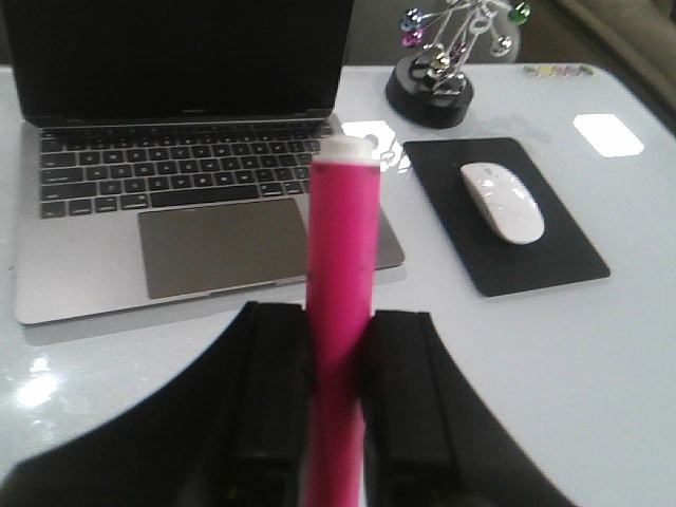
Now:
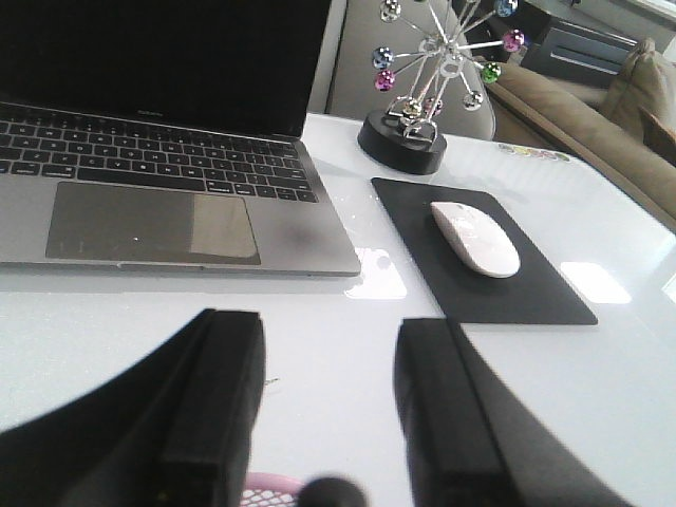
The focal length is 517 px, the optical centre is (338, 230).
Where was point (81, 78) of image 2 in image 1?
[127, 91]
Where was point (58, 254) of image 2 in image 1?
[158, 293]
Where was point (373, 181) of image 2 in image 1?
[405, 146]
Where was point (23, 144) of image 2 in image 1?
[95, 175]
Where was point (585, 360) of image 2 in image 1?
[598, 316]
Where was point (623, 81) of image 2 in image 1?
out of view
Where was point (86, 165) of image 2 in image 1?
[154, 189]
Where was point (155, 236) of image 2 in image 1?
[230, 257]
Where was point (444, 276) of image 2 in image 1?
[475, 249]
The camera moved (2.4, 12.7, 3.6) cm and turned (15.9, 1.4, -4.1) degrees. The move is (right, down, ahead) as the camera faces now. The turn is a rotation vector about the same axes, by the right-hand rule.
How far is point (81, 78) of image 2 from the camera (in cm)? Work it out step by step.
In image 1: (127, 91)
Lens distortion: small
Without the rotation = (127, 91) rotated by (-15.9, -1.4, 4.1) degrees = (126, 222)
Shift in y = 222 - 78 = 144 px
Pixels from centre = 222 - 230 = -8 px
Depth = (focal length · move down - pixels from centre · move ahead) / shift = (517 · 12.7 - (-8) · 3.6) / 144 = (6565.9 - (-28.8)) / 144 = 6594.7 / 144 = 45.8 cm
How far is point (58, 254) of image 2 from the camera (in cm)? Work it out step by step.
In image 1: (158, 293)
Lens distortion: small
Without the rotation = (158, 293) rotated by (-15.9, -1.4, 4.1) degrees = (120, 434)
Shift in y = 434 - 254 = 180 px
Pixels from centre = 434 - 230 = 204 px
Depth = (focal length · move down - pixels from centre · move ahead) / shift = (517 · 12.7 - 204 · 3.6) / 180 = (6565.9 - 734.4) / 180 = 5831.5 / 180 = 32.4 cm
